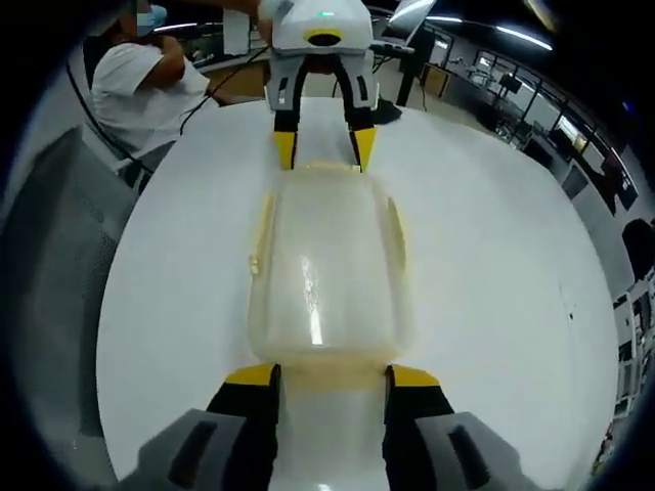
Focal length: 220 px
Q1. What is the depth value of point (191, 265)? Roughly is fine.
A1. Roughly 0.15 meters.

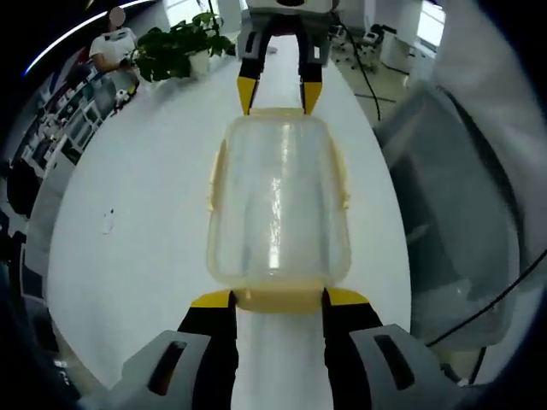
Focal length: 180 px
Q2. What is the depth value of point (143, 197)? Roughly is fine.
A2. Roughly 0.30 meters.

